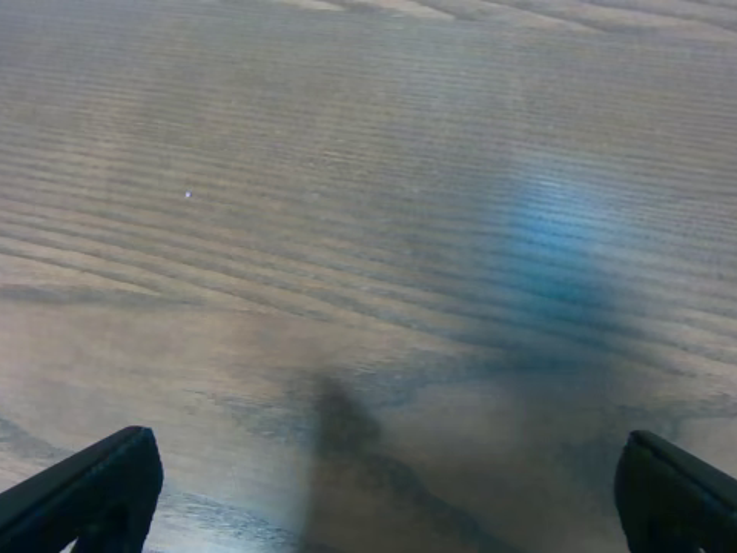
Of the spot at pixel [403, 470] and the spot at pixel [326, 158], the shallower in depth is the spot at pixel [403, 470].
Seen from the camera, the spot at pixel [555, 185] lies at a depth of twenty-one centimetres.
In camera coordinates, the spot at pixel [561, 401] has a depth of seventeen centimetres.
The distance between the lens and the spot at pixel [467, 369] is eighteen centimetres.
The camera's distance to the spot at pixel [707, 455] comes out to sixteen centimetres.
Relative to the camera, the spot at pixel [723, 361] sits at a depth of seventeen centimetres.
